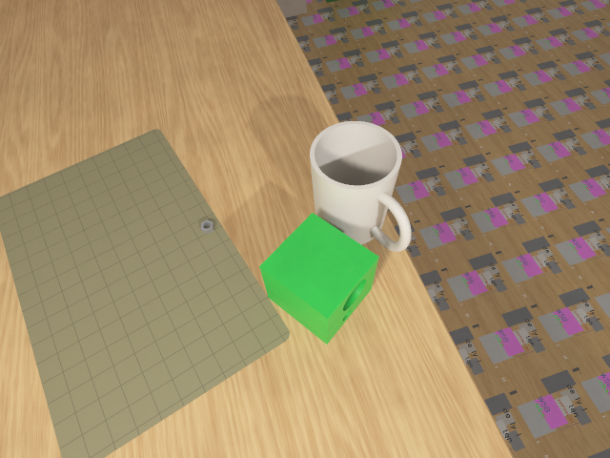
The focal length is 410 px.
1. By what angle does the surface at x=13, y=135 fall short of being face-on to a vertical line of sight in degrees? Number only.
0
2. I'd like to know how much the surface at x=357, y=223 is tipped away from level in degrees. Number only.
88
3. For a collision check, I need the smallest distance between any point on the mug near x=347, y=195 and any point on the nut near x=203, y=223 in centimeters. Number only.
11.2
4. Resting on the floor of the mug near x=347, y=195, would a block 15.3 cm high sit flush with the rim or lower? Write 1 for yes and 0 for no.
0
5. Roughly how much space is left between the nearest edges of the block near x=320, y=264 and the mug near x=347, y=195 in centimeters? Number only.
1.6
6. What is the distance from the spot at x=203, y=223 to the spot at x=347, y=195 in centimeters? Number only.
17.6
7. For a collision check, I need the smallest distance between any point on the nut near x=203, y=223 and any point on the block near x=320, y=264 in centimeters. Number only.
10.0
